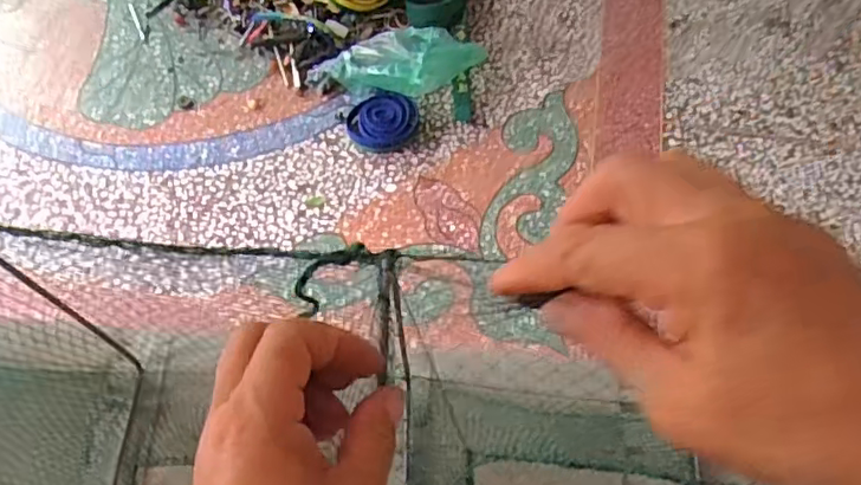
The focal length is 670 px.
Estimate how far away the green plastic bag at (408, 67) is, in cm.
148.4
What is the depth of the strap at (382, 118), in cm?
145.8
